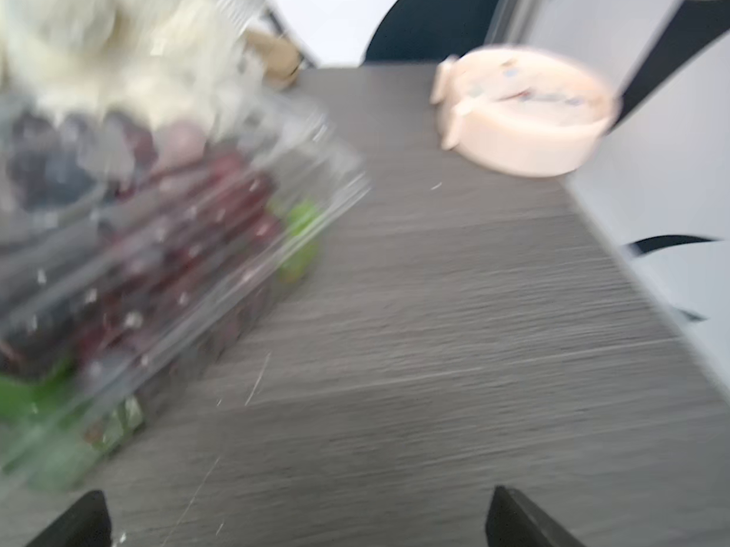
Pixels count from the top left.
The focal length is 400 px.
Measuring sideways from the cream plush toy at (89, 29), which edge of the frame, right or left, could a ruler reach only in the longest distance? Right.
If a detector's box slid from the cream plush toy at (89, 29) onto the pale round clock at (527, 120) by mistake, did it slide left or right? Right.
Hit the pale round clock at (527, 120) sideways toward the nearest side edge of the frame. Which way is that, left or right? Right.
